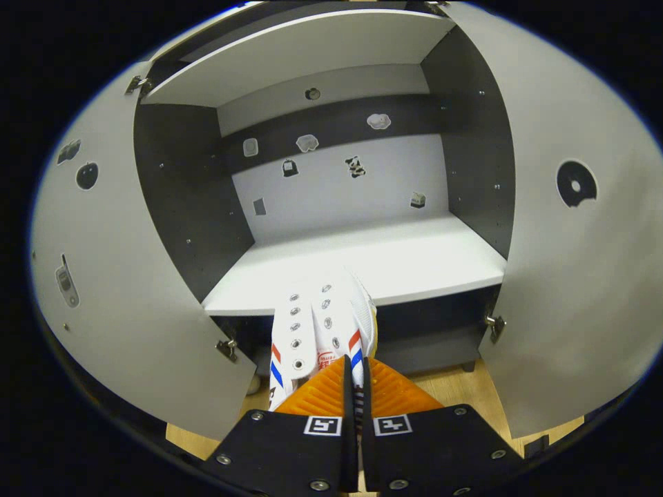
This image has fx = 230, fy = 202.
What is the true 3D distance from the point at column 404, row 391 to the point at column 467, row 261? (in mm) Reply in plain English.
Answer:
Around 267 millimetres.
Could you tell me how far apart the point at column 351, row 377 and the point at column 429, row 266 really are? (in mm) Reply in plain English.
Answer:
~242 millimetres
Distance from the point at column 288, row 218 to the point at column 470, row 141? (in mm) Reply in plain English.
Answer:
Just about 444 millimetres.
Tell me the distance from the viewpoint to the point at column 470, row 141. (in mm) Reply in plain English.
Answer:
It's roughly 267 millimetres from the lens.
